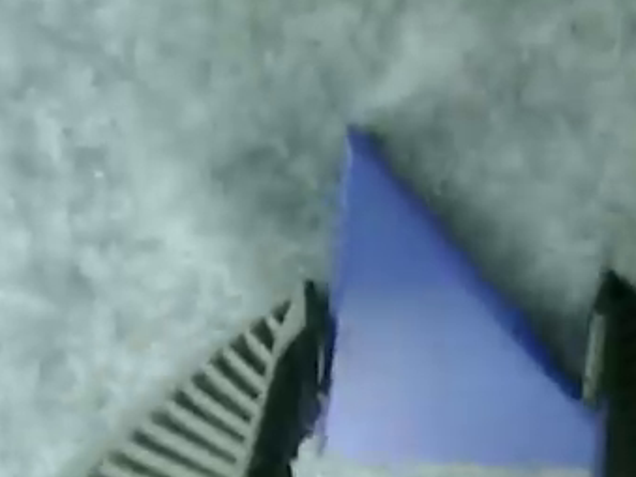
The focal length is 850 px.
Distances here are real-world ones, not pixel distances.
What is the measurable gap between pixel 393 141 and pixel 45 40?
3.8 cm

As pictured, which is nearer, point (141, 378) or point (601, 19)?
point (601, 19)

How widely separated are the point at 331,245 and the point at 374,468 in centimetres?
3.9

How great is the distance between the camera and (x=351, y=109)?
0.094 meters

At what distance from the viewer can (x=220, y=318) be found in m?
0.112

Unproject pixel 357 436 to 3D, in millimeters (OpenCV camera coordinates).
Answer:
(5, 27, 119)

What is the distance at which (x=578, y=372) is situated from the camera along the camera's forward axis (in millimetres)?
115

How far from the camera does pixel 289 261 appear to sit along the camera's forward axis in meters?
0.107

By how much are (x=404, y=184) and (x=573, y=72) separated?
2.3cm

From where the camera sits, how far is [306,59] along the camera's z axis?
0.298 feet

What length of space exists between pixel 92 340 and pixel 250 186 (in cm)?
3.2

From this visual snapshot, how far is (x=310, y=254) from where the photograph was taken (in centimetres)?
10.6

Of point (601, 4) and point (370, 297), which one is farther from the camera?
point (370, 297)

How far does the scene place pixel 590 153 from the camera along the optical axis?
9.6 cm

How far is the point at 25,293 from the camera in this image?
0.111m

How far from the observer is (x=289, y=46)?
3.55 inches

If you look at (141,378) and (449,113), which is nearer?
(449,113)

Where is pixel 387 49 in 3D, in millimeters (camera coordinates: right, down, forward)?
(7, -20, 90)

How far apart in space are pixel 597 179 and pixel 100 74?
0.188 feet

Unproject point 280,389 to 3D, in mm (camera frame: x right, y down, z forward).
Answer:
(-4, 18, 102)
